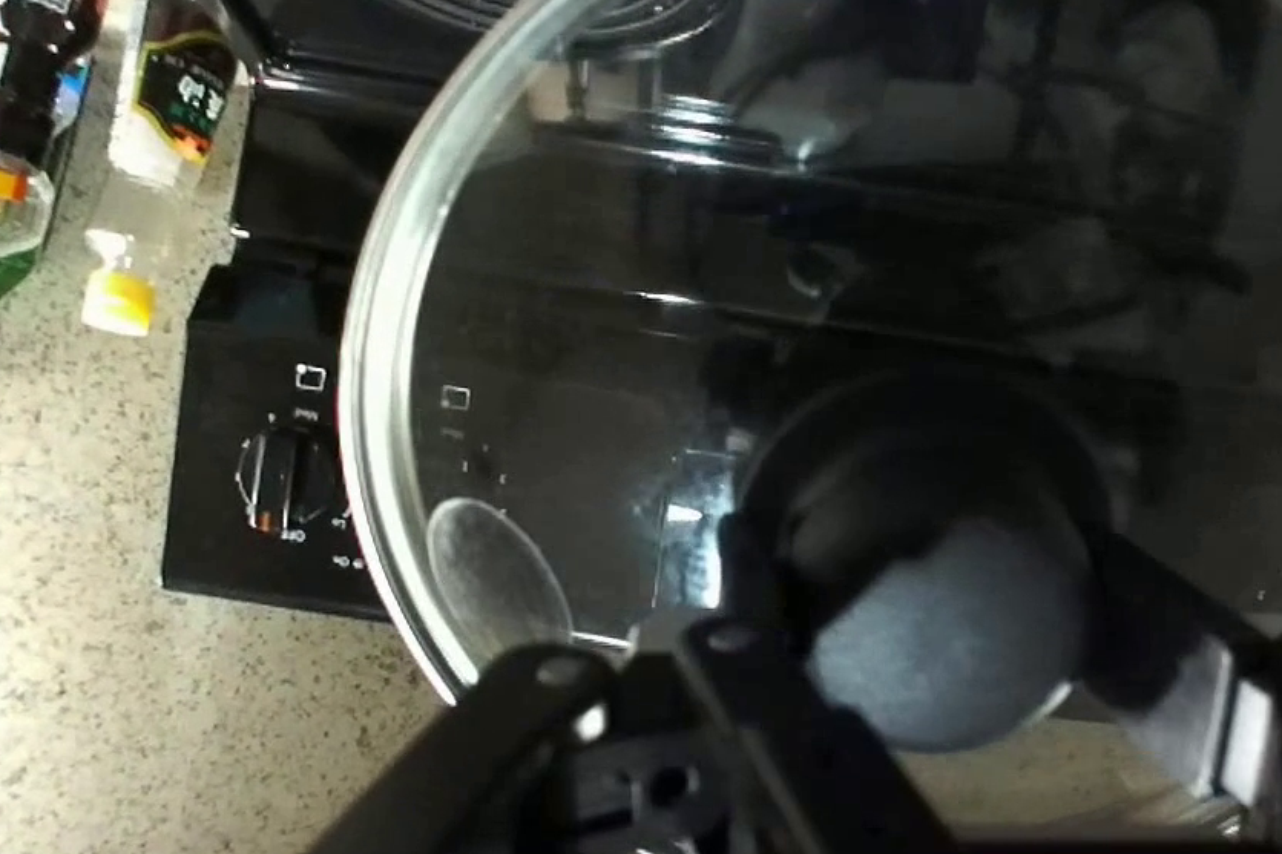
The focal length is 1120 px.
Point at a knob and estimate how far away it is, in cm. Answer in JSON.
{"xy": [287, 466], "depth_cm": 58.5}
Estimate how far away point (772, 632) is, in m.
0.128
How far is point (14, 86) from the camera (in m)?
0.514
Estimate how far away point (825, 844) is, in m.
0.086
